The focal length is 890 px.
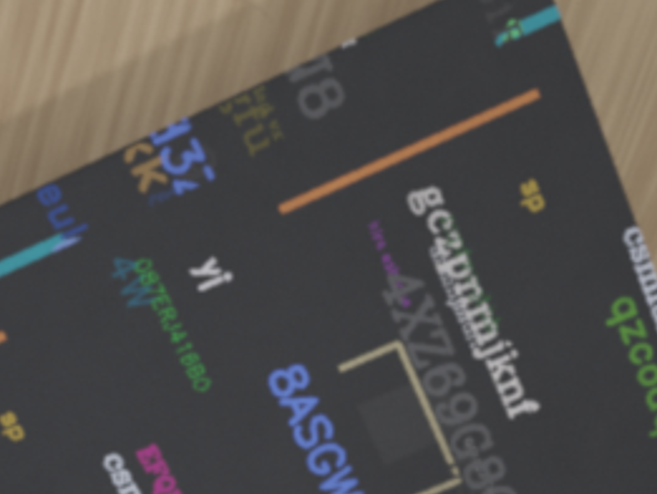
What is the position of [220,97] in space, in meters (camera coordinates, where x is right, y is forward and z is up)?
(-0.028, 0.235, 0.039)

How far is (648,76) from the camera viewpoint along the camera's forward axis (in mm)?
234

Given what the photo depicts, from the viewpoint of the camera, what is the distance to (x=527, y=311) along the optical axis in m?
0.223

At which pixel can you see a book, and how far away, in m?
(285, 338), 0.224 m

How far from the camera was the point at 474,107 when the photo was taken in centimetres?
21.7

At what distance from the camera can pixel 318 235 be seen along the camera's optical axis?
0.221 m

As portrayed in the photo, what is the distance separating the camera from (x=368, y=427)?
22.7 cm

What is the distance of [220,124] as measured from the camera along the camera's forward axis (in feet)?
0.712

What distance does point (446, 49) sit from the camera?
0.215m

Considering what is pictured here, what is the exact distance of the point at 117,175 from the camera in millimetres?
219
